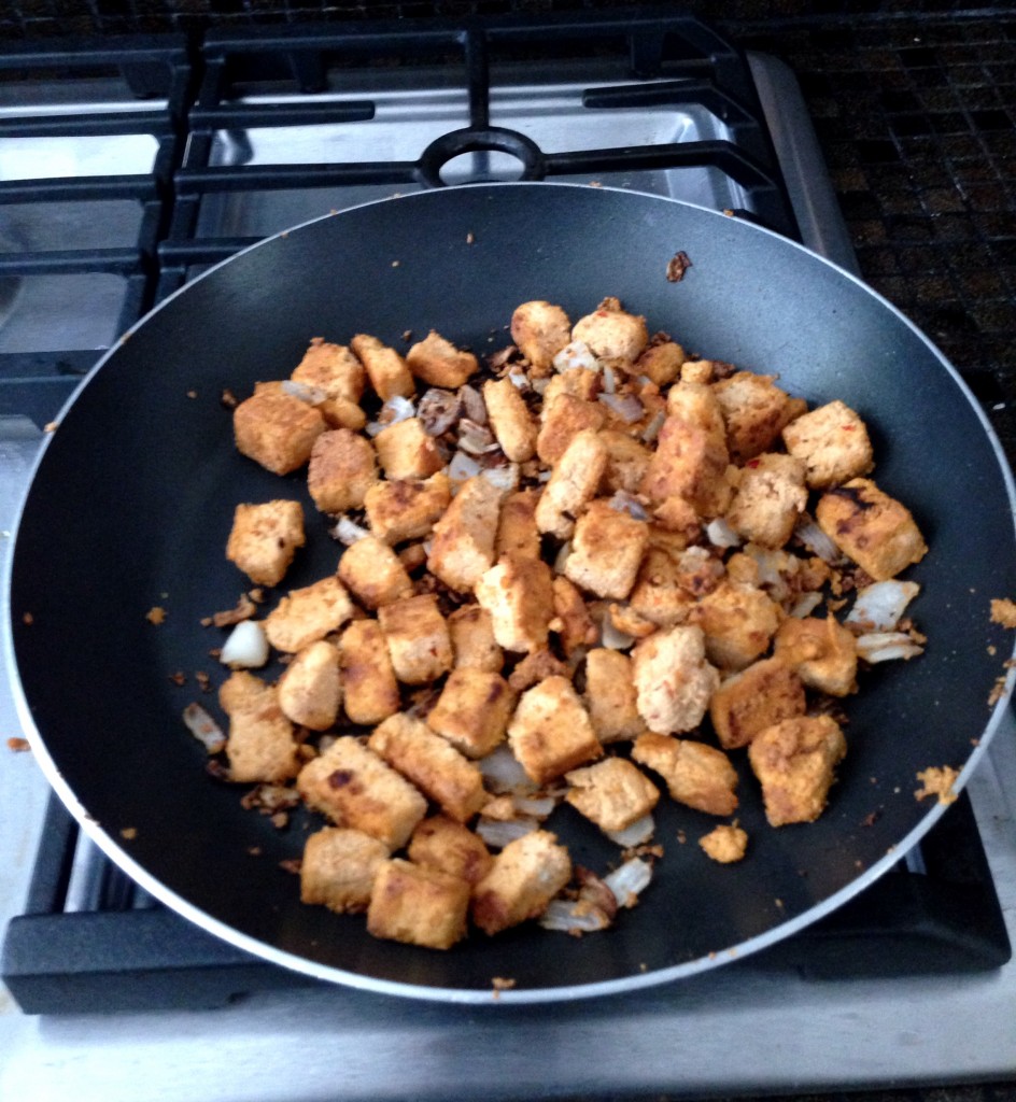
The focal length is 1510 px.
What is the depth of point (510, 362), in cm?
48.7
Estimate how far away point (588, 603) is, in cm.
42.9
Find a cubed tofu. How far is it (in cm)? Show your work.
Position in the image: (362, 792)
Opposite edges: (308, 762), (415, 824)
Size in the image = √((415 − 308)² + (824 − 762)²) = 124 px
Real size ≈ 3.2 cm
Distance from the camera = focal length × real size ÷ size in the image = 1510 × 3.2 ÷ 124 = 39.0 cm
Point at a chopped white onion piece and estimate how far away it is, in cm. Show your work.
Position in the image: (882, 604)
Opposite edges: (846, 623), (918, 585)
Size in the image = √((918 − 846)² + (623 − 585)²) = 81 px
Real size ≈ 2.3 cm
Distance from the camera = focal length × real size ÷ size in the image = 1510 × 2.3 ÷ 81 = 42.9 cm
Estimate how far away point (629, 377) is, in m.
0.47
